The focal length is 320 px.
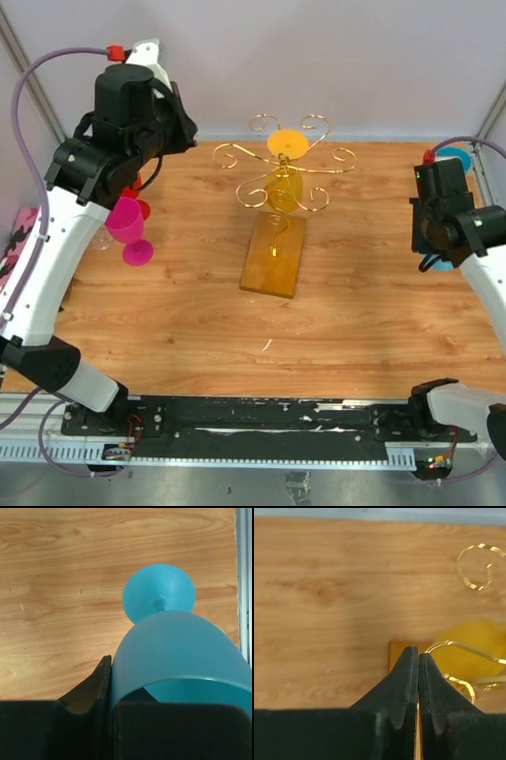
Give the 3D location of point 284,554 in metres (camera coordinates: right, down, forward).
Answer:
(-0.167, -0.142, 0.582)

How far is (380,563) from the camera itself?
2.028ft

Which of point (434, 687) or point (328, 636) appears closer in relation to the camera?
point (434, 687)

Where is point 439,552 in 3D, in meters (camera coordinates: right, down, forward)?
(0.127, -0.171, 0.655)

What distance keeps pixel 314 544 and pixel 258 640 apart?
0.201 meters

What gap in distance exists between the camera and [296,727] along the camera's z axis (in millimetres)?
35

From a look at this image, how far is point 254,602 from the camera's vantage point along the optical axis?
0.549 meters

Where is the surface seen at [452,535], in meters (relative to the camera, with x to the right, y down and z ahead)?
(0.159, -0.217, 0.676)

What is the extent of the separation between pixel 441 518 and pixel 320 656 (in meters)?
0.401

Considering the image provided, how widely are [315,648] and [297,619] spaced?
0.057m

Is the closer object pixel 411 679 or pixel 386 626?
pixel 411 679

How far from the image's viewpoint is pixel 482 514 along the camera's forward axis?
71.3cm

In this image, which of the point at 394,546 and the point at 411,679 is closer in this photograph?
the point at 411,679

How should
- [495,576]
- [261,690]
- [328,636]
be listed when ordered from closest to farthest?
[261,690]
[328,636]
[495,576]

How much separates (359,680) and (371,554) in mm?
242

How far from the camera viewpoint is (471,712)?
8.1 centimetres

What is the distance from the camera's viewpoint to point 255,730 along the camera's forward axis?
0.035 m

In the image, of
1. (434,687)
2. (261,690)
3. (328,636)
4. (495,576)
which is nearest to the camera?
(434,687)

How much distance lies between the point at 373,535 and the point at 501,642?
39.9 cm

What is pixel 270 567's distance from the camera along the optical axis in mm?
571

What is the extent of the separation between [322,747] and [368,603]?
562 millimetres

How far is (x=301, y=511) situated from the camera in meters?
0.622

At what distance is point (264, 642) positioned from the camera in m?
0.535
